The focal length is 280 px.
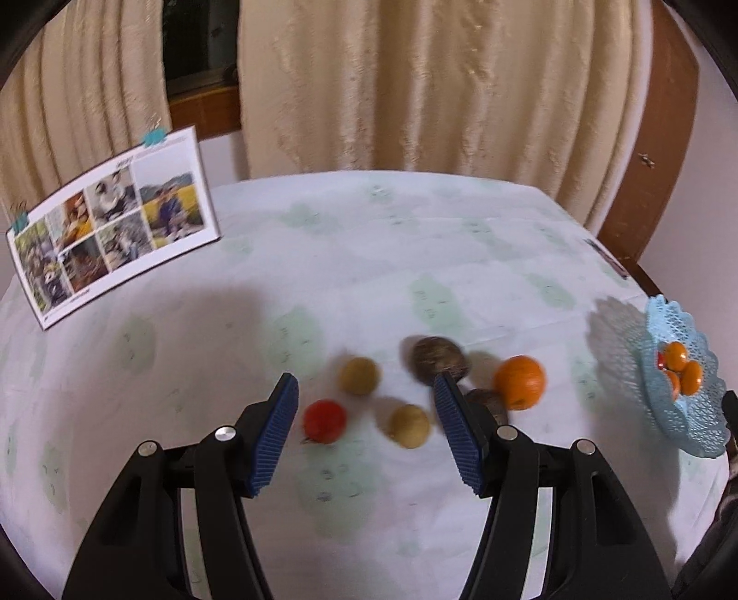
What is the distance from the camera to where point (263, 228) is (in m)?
0.313

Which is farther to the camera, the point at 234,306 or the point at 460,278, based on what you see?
the point at 460,278

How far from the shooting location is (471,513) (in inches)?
5.08

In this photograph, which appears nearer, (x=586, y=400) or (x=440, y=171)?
(x=586, y=400)

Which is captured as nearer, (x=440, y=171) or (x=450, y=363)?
(x=450, y=363)

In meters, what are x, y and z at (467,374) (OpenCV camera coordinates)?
(0.077, 0.052, 0.199)

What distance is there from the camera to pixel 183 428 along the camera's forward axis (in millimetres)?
153

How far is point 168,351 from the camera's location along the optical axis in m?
0.193

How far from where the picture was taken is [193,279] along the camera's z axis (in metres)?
0.251

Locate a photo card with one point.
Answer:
(115, 221)

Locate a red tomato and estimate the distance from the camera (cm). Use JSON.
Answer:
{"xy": [324, 420], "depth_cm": 15.0}

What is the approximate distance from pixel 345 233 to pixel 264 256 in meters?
0.093

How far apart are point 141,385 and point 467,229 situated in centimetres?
38.9

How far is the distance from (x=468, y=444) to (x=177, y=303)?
26.5cm

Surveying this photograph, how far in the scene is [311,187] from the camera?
1.210 ft

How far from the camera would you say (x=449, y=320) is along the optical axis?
23.5 centimetres

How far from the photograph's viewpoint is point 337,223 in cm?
32.5

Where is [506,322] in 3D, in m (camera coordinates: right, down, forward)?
(0.128, 0.016, 0.236)

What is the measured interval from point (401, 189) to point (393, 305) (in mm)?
229

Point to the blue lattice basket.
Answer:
[692,415]

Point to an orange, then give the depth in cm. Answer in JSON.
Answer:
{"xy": [520, 381], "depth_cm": 15.9}
